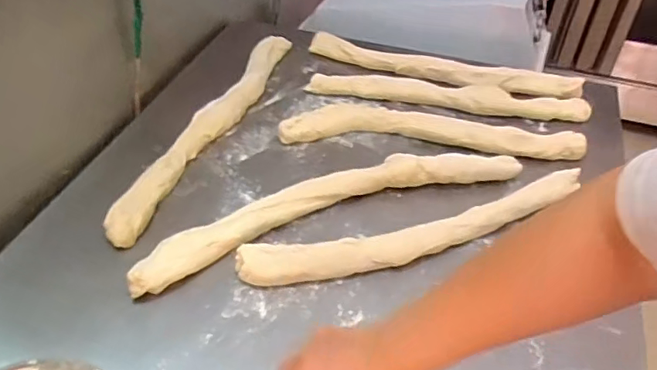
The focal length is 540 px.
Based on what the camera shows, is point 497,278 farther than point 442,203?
No

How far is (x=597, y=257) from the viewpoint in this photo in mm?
380

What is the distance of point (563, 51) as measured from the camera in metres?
2.055

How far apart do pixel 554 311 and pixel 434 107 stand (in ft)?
1.967

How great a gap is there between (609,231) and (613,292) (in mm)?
47

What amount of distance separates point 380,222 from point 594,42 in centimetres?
167.8

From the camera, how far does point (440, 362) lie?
436 mm

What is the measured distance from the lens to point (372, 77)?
984mm

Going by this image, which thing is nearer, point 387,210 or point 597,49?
point 387,210

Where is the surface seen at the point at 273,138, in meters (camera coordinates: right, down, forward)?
(-0.090, -0.076, 0.886)

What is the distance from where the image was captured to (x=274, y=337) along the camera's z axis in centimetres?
62.1

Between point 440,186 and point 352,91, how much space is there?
275 mm

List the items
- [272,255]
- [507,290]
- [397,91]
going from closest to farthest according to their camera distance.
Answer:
[507,290] < [272,255] < [397,91]

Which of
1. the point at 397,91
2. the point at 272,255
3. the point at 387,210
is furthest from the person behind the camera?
the point at 397,91

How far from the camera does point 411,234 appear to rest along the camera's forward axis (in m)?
0.706

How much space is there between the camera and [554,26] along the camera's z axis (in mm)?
2026

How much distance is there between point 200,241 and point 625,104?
205.9 cm

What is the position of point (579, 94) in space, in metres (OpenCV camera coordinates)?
(0.450, -0.163, 0.975)

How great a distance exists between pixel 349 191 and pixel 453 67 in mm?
380

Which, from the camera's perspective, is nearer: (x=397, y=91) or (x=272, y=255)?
(x=272, y=255)

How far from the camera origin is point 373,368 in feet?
1.499

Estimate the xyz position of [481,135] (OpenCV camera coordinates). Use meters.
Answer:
(0.242, -0.078, 0.861)

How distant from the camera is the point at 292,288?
0.669 metres
